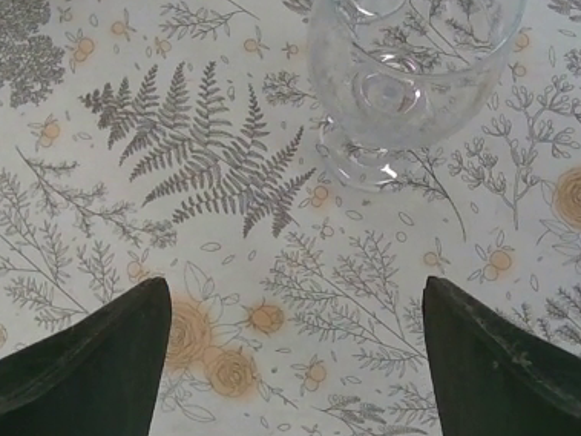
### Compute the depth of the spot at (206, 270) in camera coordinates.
around 37.3 centimeters

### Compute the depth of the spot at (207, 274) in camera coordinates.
around 37.3 centimeters

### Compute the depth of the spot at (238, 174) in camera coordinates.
around 37.9 centimeters

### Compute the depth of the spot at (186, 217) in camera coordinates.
around 37.8 centimeters

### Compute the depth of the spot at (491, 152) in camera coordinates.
around 37.2 centimeters

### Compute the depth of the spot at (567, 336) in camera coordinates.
around 35.7 centimeters

